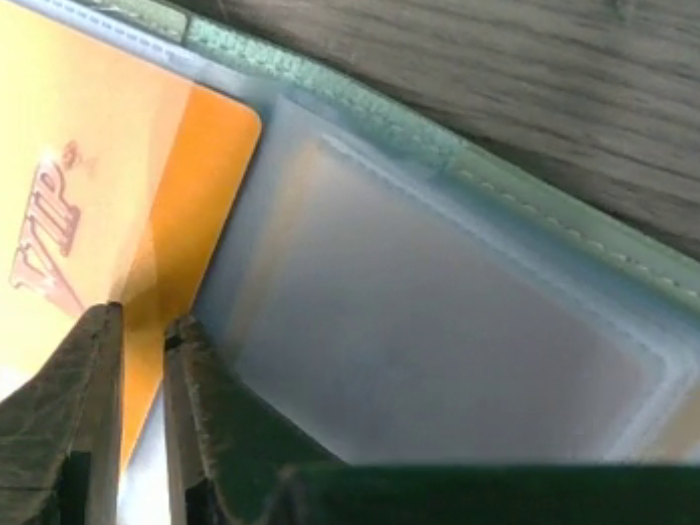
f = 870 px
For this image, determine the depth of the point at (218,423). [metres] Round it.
I'd estimate 0.09 m.
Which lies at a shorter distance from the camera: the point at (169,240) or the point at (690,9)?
The nearer one is the point at (690,9).
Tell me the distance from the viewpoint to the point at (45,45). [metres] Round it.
Looks like 0.13 m.
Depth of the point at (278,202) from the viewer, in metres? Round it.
It's 0.13 m away.
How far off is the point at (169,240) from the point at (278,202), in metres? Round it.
About 0.02 m apart.
